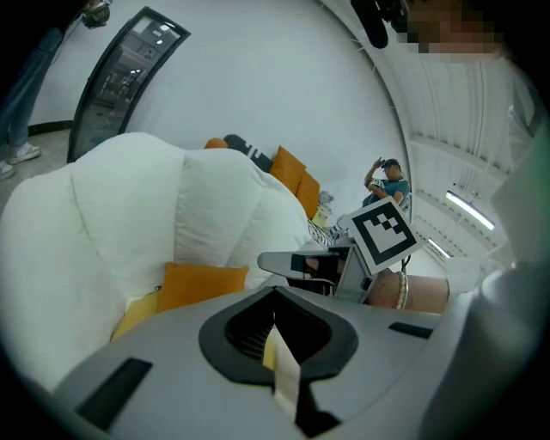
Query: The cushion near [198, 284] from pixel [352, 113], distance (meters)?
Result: 2.190 m
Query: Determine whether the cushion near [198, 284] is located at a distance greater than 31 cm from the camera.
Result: No
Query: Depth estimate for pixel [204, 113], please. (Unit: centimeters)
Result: 90.5 cm
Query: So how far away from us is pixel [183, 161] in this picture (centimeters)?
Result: 25.0 cm
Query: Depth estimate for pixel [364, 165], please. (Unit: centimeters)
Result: 174.3 cm
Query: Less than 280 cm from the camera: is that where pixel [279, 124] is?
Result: Yes
